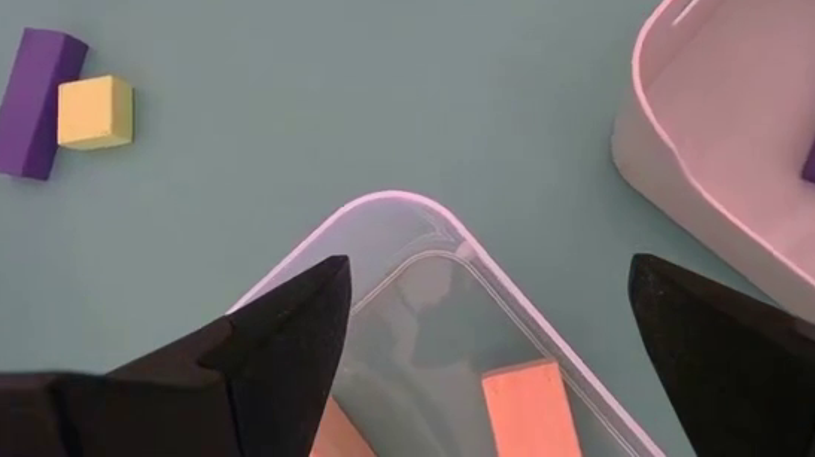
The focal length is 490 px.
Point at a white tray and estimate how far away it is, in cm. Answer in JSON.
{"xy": [748, 34], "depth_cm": 20.3}
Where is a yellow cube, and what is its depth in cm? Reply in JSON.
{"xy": [97, 101], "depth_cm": 23.4}
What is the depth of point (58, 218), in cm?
24.5
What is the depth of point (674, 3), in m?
0.14
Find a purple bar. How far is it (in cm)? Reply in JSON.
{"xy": [49, 55], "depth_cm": 24.2}
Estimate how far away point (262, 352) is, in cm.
6.6
